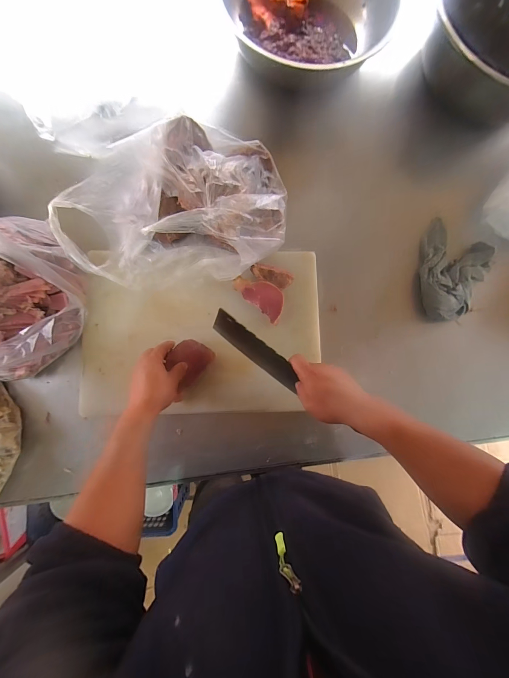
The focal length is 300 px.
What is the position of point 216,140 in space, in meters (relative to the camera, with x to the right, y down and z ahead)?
(-0.073, -0.380, 0.578)

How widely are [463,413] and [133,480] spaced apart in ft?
1.981

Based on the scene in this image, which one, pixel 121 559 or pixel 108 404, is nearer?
pixel 121 559

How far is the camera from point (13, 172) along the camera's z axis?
676 mm

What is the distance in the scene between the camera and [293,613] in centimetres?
22.2

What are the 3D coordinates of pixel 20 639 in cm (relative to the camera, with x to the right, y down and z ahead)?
(-17.6, 22.6, 22.7)

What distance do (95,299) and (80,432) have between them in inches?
9.74

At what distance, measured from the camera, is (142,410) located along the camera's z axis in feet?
1.420

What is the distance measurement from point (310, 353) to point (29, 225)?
0.577 meters

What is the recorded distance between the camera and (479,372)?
59.6 centimetres

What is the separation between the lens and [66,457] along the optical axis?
546 mm

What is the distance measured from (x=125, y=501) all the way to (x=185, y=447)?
197 millimetres

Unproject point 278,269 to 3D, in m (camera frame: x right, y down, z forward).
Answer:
(0.046, -0.137, 0.591)

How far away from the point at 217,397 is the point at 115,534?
0.269 meters

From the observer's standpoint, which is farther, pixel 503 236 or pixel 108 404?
pixel 503 236

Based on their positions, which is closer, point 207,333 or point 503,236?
point 207,333

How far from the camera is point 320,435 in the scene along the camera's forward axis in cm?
58.0

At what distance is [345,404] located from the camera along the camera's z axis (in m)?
0.415

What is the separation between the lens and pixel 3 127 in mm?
652

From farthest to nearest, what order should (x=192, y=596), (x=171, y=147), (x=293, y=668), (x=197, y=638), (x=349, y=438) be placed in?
(x=349, y=438) > (x=171, y=147) > (x=192, y=596) > (x=197, y=638) > (x=293, y=668)

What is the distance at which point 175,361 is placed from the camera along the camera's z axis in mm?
536

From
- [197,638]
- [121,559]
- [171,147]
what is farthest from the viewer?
[171,147]

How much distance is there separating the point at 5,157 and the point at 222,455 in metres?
0.803
